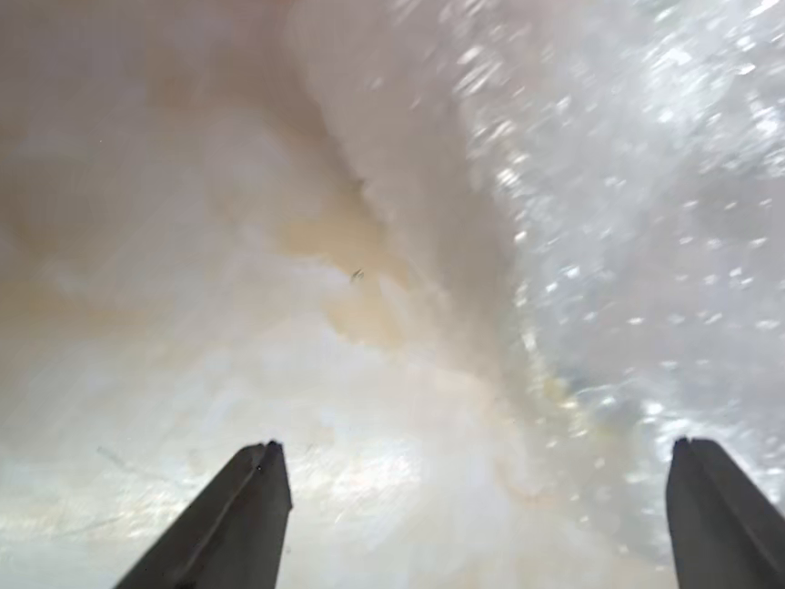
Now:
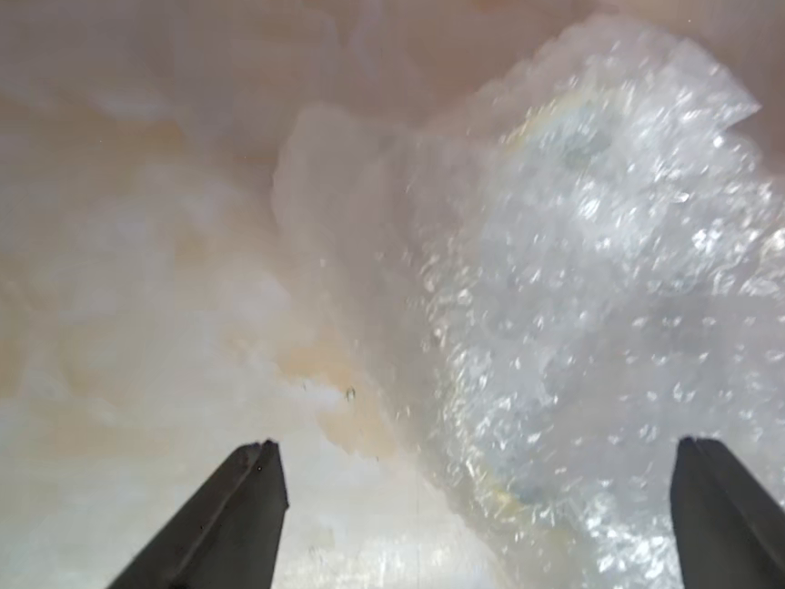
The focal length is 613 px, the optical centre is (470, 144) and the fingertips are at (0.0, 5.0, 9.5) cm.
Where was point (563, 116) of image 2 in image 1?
out of view
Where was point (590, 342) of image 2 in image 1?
[645, 219]
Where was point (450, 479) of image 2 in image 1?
[504, 358]
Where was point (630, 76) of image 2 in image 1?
out of view
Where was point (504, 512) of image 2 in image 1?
[560, 396]
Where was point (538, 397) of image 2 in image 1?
[597, 271]
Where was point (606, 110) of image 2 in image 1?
out of view
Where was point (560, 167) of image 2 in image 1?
[636, 13]
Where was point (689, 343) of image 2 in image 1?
[745, 228]
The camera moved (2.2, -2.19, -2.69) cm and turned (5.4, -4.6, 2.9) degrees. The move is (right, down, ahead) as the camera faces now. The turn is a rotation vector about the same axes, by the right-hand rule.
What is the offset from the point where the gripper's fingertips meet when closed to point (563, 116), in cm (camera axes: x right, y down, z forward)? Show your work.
In image 1: out of view, so can't triangulate
Depth by eye ≈ 15.8 cm
Right of the camera = (x − centre x) × depth ÷ focal length = (563 − 470) × 15.8 ÷ 613 = 2.4 cm
Down from the camera = (y − centre y) × depth ÷ focal length = (116 − 144) × 15.8 ÷ 613 = -0.7 cm
Offset = (right, down, depth) − fingertips = (2.4, -0.7, 15.8) − (0.0, 5.0, 9.5) = (2.4, -5.7, 6.3) cm
Is that point where the fingertips would close? no
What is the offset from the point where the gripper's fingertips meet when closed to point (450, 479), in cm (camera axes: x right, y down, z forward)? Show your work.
In image 1: (504, 358)
Lens distortion: small
Without the rotation = (504, 358) rotated by (-5.4, 4.6, -2.9) degrees = (569, 424)
Parallax in x = 569 − 450 = 119 px
Pixels from centre = 569 − 470 = 99 px
Depth = (focal length × move right − pixels from centre × move ahead) ÷ parallax = (613 × 2.2 − 99 × (-2.69)) ÷ 119 = (1348.6 − (-266.31)) ÷ 119 = 1614.91 ÷ 119 = 13.6 cm
Right of the camera ≈ -0.4 cm
Down from the camera ≈ 7.0 cm
Offset = (right, down, depth) − fingertips = (-0.4, 7.0, 13.6) − (0.0, 5.0, 9.5) = (-0.4, 2.0, 4.1) cm
Is that point where the fingertips would close? no
